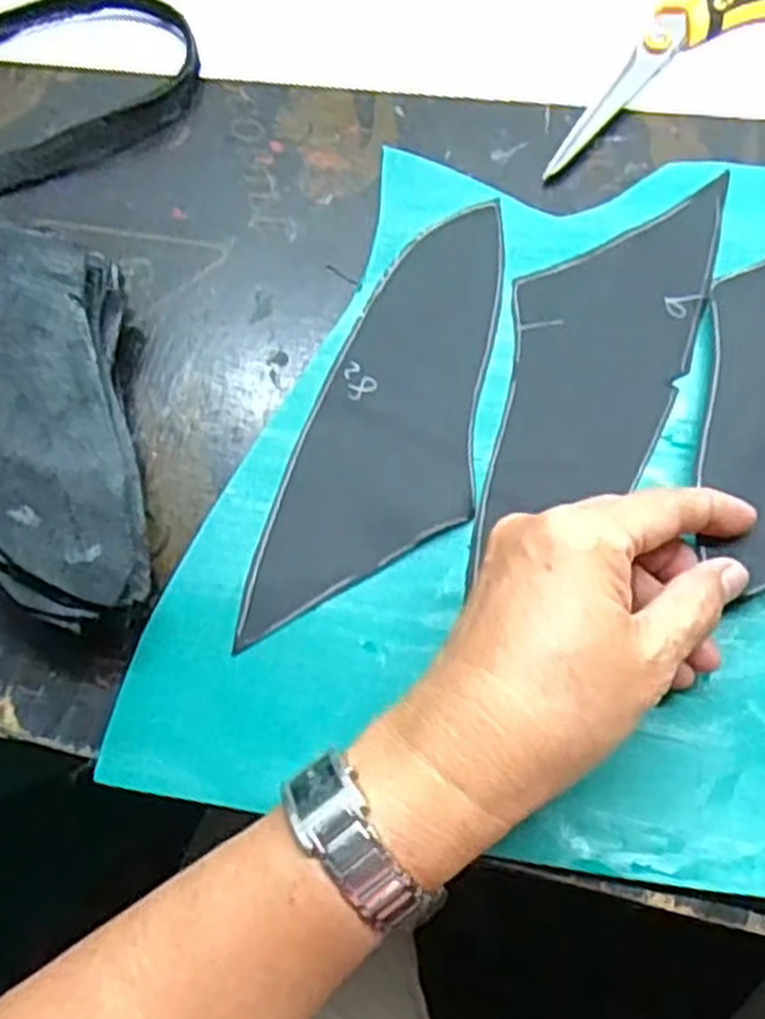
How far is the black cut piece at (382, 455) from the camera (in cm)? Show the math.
Endpoints: (495, 204), (235, 652)
Actual span: about 20.3 cm
Span in the image = sqrt((495 - 235)^2 + (652 - 204)^2) = 518 px
Focal length: about 900 px
Depth = focal length * actual span / span in the image = 900 * 20.3 / 518 = 35.3 cm
